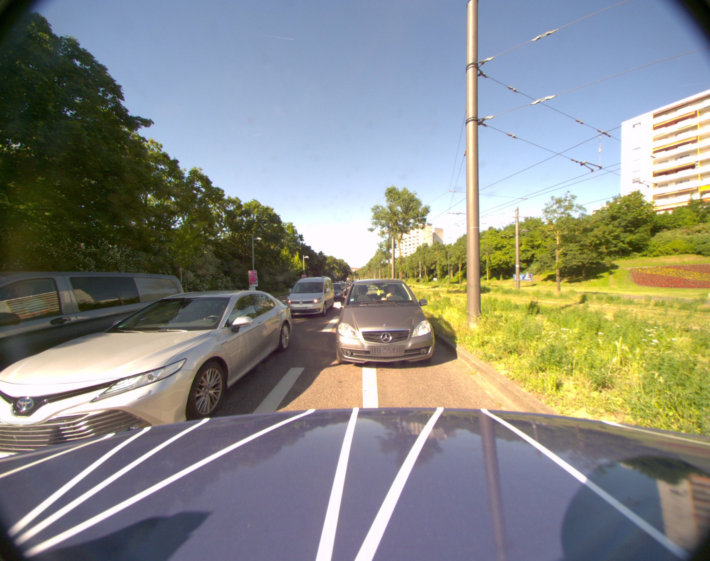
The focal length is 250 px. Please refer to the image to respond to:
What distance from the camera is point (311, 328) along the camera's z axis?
9.09 m

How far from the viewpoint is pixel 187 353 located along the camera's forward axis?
2745mm

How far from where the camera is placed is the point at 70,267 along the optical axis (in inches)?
510

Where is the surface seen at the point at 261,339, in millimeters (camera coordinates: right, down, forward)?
(-1690, 995, 4443)

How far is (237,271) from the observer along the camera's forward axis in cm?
2881

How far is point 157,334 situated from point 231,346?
5.81ft

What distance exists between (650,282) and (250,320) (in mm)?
42892

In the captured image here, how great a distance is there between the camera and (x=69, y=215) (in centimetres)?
959

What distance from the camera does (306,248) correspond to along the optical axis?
192 ft

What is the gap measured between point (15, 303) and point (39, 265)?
13293 mm

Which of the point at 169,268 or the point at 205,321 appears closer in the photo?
the point at 205,321

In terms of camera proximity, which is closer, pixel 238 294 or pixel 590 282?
pixel 238 294

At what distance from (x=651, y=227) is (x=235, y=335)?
56.1 meters

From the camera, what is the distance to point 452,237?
2425cm

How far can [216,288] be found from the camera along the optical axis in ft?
73.2

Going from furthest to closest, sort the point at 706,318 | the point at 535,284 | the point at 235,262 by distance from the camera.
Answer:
the point at 535,284, the point at 235,262, the point at 706,318

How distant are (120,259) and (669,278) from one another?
169ft

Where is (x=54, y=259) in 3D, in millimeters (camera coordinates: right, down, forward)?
(-14902, -1190, 12323)

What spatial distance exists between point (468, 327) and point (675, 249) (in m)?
48.3

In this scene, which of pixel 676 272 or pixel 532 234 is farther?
pixel 532 234

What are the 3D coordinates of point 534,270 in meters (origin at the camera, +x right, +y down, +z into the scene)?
(32.06, -2.30, 44.80)

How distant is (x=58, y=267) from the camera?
485 inches

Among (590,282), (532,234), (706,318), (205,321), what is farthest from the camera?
(532,234)
